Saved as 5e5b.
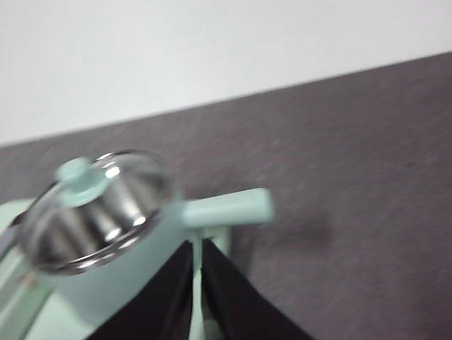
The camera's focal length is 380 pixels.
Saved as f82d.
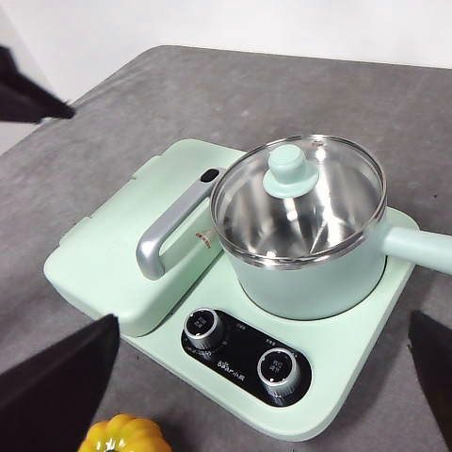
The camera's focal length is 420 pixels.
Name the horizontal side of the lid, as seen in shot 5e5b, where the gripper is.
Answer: right
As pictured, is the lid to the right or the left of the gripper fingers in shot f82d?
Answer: right
